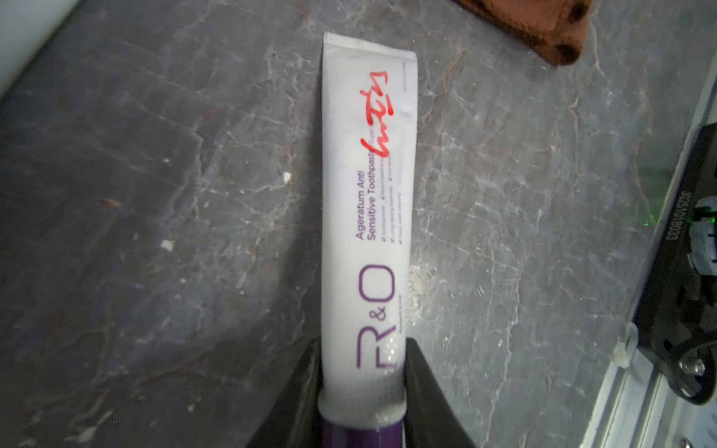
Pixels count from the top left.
How far off is pixel <84, 96> from whoever took this picture?
~3.8 inches
Quick sanity check: the grey marbled tabletop located at <155, 193> more than 2 inches out from the camera? Reply YES or NO.
YES
Depth of pixel <621, 251> from the viewer?
~6.8 inches
How far does the camera sit from pixel <185, 103>?
~4.2 inches
